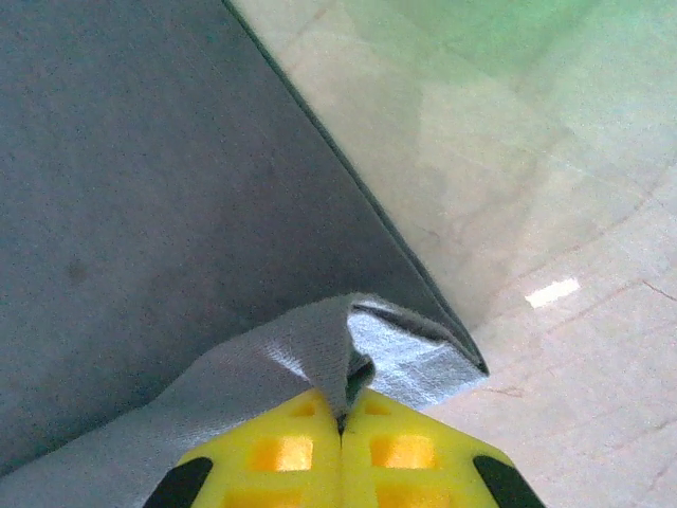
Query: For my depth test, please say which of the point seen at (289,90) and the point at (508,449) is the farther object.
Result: the point at (508,449)
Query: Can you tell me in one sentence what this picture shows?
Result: A yellow gripper is holding the edge of a grey cloth that lies on a pale, veined surface.
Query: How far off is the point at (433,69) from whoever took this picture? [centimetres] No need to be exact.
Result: about 14 centimetres
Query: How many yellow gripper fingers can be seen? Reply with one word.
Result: Two
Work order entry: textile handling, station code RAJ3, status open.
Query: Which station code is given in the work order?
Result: The station code is RAJ3.
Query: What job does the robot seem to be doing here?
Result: It seems to be folding or lifting a piece of fabric.
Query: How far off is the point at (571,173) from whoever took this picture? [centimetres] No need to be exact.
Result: about 14 centimetres
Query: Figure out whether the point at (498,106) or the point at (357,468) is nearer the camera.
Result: the point at (357,468)
